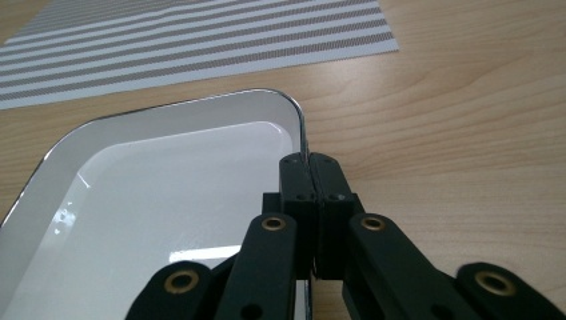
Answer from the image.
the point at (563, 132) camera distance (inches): 6.0
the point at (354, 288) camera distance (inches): 2.8
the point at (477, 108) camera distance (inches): 6.7
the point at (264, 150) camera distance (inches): 6.8
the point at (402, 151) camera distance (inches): 6.4
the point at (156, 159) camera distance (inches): 7.4
